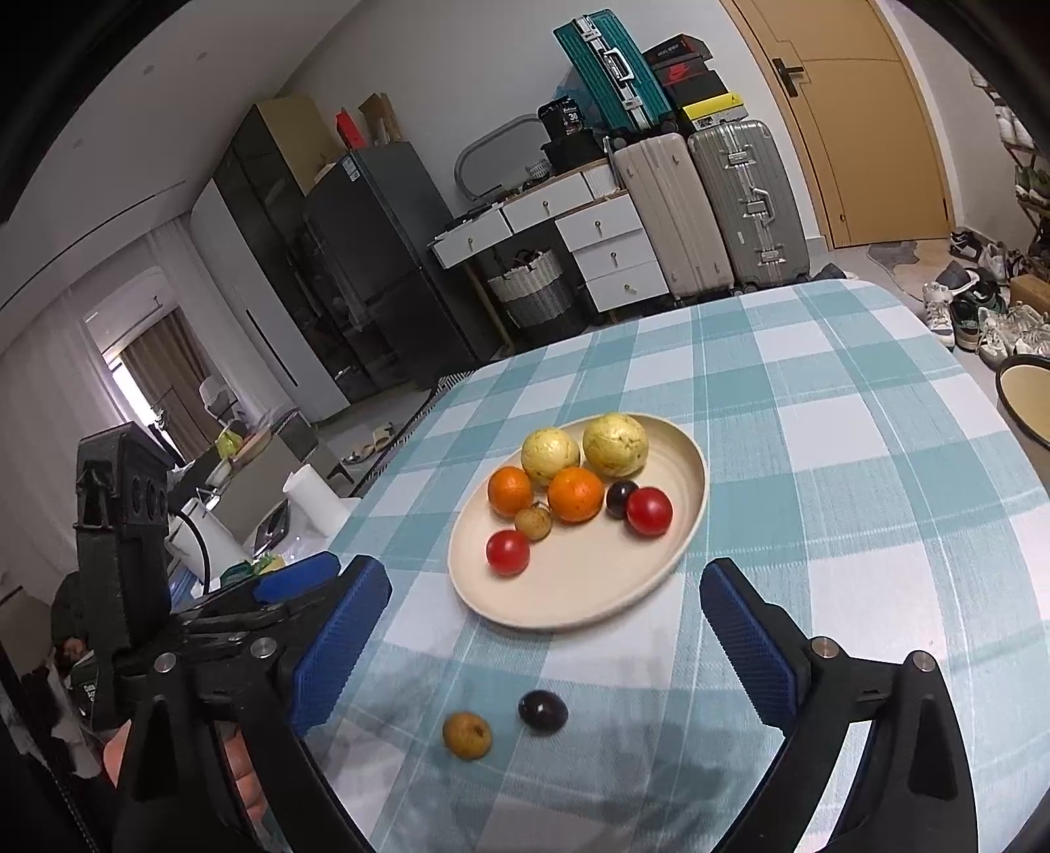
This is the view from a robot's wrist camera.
(1) If this photo were rotated 180 degrees, which side of the brown round fruit near (464,733) would the red tomato near (650,510) be on: right or left?
Solution: left
(2) Which side of the brown round fruit near (464,733) needs a block so the red tomato near (650,510) can't slide sideways into it, right or left, from the camera's view?
Solution: right
